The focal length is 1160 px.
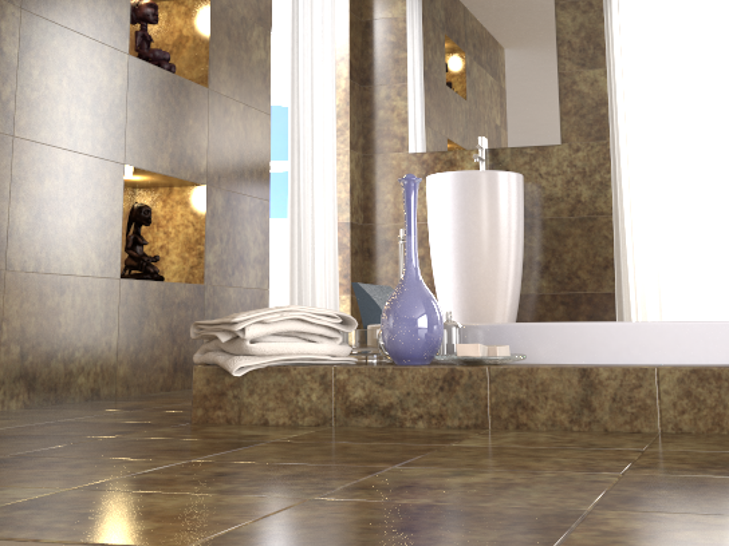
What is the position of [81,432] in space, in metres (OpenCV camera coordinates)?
(-0.57, 0.31, 2.42)

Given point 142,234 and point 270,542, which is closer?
point 270,542

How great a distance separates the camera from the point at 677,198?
538 cm

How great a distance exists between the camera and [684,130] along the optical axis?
542cm

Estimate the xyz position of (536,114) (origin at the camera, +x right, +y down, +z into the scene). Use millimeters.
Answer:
(846, -776, 5642)

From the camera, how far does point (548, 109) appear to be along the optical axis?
562 centimetres

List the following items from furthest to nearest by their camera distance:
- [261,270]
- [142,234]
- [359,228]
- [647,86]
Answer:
[359,228] > [647,86] > [261,270] > [142,234]

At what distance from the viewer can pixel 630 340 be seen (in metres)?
2.46

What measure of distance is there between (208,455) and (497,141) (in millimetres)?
3955

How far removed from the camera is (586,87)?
18.3 feet

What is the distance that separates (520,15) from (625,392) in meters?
3.68

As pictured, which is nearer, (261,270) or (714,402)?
(714,402)

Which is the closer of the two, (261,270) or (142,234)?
(142,234)

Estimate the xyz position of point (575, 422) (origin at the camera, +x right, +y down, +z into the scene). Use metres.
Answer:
(0.42, 0.29, 2.37)

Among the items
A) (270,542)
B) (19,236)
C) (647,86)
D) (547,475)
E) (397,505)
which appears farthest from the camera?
(647,86)

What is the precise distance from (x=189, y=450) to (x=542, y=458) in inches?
23.6

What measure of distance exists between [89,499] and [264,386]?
43.8 inches

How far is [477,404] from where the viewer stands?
2430 millimetres

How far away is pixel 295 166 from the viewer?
490 centimetres

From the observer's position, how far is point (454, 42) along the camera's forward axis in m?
5.78

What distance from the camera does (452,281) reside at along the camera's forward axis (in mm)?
5337

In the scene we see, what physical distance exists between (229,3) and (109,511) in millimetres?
3308

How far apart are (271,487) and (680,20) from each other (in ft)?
14.5
